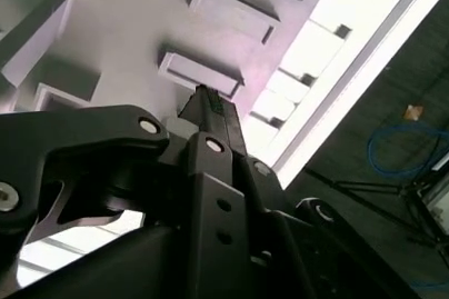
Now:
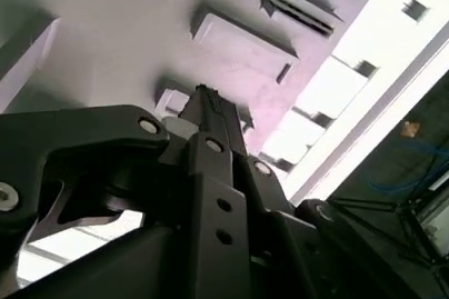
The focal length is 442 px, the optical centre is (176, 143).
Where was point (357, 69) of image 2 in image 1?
[335, 32]
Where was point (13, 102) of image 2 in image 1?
[34, 69]
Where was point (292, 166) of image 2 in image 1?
[282, 122]
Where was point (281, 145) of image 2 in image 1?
[271, 103]
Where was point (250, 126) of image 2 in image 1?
[241, 84]
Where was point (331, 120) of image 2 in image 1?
[314, 79]
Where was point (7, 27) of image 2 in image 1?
[29, 3]
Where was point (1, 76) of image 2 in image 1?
[30, 34]
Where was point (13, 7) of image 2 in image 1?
out of view
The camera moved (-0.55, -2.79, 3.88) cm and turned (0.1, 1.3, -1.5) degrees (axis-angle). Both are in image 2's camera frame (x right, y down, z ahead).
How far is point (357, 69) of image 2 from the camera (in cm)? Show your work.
Same point in image 1: (335, 32)
Lens distortion: small
With the camera's turn undone = (335, 32) rotated by (-0.1, -1.3, 1.5) degrees = (327, 38)
Parallax in y = 38 - 69 = -31 px
Pixels from centre = 38 - 143 = -105 px
Depth = (focal length * move down - pixels from centre * move ahead) / parallax = (442 * (-2.79) - (-105) * 3.88) / (-31) = (-1233.18 - (-407.4)) / (-31) = -825.78 / (-31) = 26.6 cm
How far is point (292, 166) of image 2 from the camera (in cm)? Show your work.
Same point in image 1: (282, 122)
Lens distortion: small
With the camera's turn undone = (282, 122) rotated by (-0.1, -1.3, 1.5) degrees = (272, 126)
Parallax in y = 126 - 166 = -40 px
Pixels from centre = 126 - 143 = -17 px
Depth = (focal length * move down - pixels from centre * move ahead) / parallax = (442 * (-2.79) - (-17) * 3.88) / (-40) = (-1233.18 - (-65.96)) / (-40) = -1167.22 / (-40) = 29.2 cm
